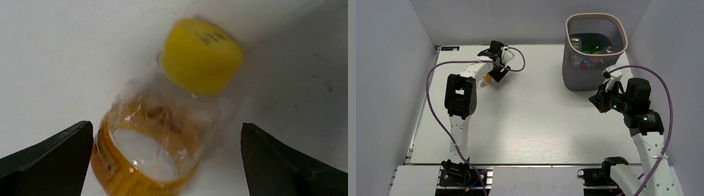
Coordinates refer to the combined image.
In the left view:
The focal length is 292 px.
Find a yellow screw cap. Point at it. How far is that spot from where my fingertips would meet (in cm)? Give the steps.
Where the fingertips would meet: at (165, 129), depth ~ 14.9 cm
Yellow screw cap: at (200, 55), depth ~ 11.6 cm
Forward = object depth - fingertip depth = 11.6 - 14.9 = -3.3 cm
Right of the fingertips ~ 1.5 cm
Down from the fingertips ~ -3.3 cm
Straight-line distance = sqrt(forward**2 + right**2 + down**2) = sqrt((-3.3)**2 + 1.5**2 + (-3.3)**2) = 4.9 cm
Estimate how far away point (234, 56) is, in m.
0.12
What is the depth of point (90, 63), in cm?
18.2
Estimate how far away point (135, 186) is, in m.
0.13
